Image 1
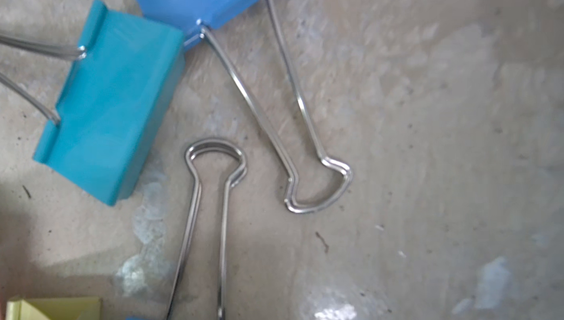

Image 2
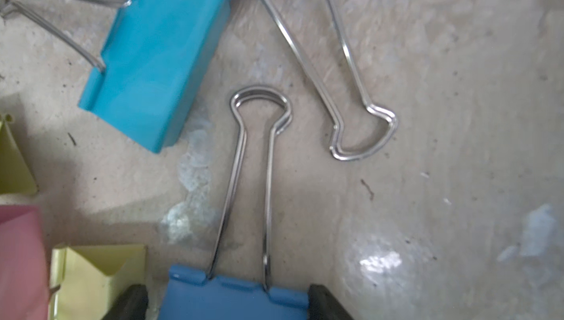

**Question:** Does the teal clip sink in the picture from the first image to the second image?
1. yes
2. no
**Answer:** 2

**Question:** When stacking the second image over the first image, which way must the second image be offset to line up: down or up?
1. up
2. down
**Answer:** 2

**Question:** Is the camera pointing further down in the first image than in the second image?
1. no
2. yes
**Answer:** 1

